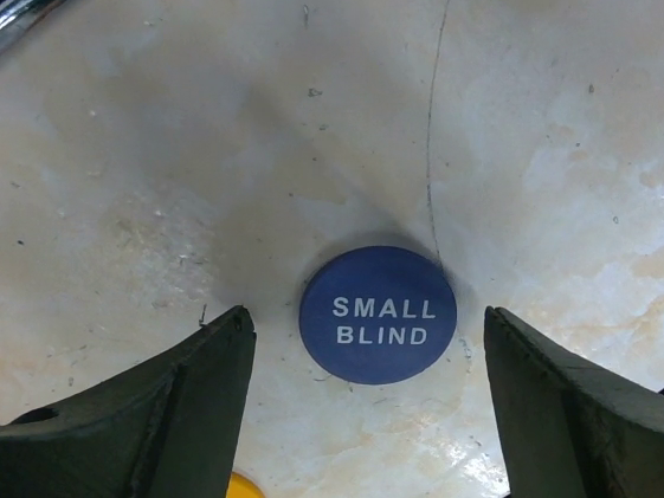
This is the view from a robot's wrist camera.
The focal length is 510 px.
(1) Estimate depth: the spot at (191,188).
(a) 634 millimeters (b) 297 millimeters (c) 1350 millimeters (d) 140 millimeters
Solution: d
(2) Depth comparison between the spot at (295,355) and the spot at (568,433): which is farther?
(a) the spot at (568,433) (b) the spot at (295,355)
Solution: b
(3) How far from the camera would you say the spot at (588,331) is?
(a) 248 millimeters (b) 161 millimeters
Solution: b
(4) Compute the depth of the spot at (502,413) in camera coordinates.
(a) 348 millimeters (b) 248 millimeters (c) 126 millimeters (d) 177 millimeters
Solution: c
